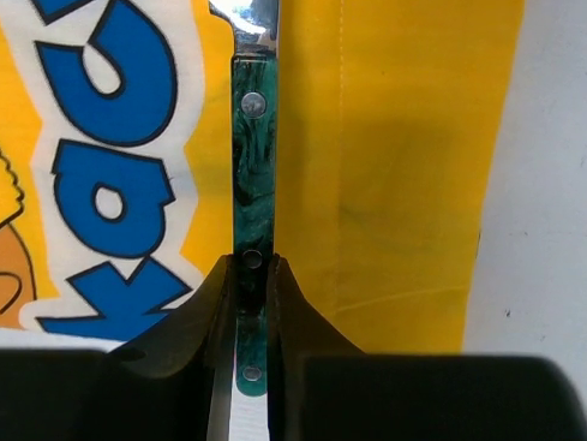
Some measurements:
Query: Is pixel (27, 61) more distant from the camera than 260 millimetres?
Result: No
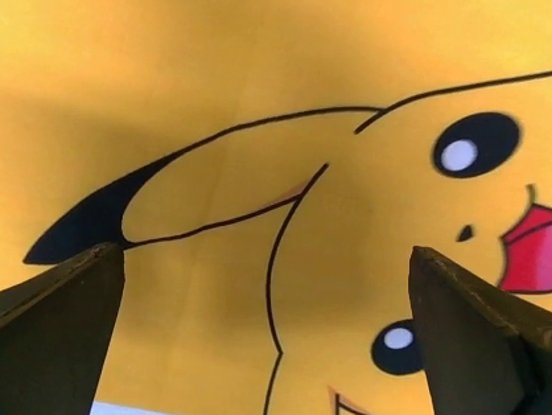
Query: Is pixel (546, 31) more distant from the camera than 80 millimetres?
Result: Yes
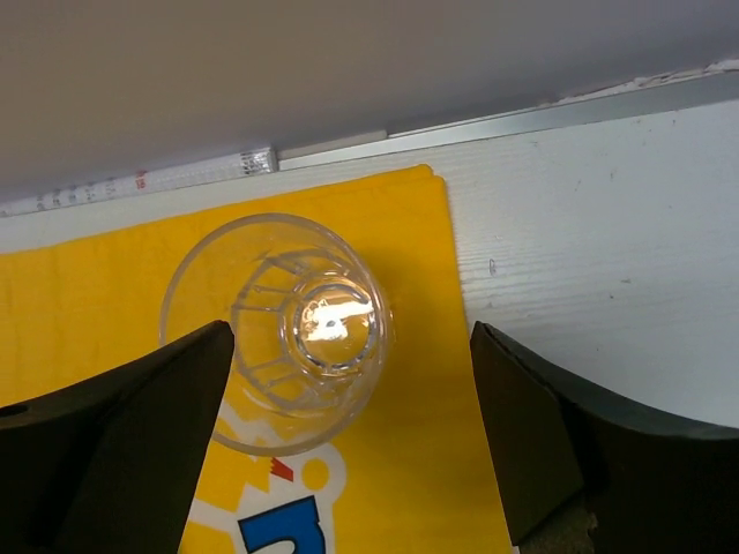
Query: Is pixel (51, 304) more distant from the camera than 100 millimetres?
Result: Yes
